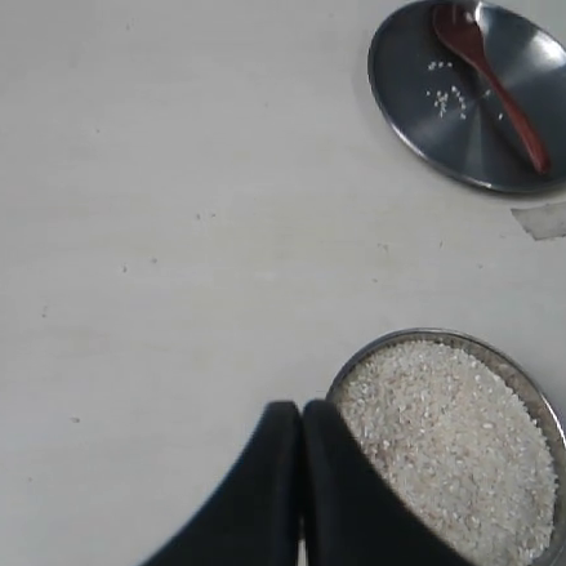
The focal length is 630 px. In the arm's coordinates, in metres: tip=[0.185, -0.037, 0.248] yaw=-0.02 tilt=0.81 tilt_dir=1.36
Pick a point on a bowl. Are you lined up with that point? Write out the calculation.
Bowl: at (503, 366)
Going straight down, the gripper lands at: (200, 534)
Offset right in the picture ≈ 0.166 m
Offset up in the picture ≈ 0.090 m
Picture right, in the arm's axes = (cos(yaw), sin(yaw)) = (cos(-0.02), sin(-0.02)) = (1.000, -0.020)
Picture up, in the arm's axes = (-sin(yaw), cos(yaw)) = (0.020, 1.000)
Move = offset right * picture right + offset up * picture up = 0.166 * (1.000, -0.020) + 0.090 * (0.020, 1.000) = (0.168, 0.087) m
New position = tip + move = (0.185, -0.037) + (0.168, 0.087) = (0.353, 0.050) m
Length of the move = sqrt(0.168^2 + 0.087^2) = 0.189 m
Lined up (within 0.02 m)? 0.189 >= 0.02, so no
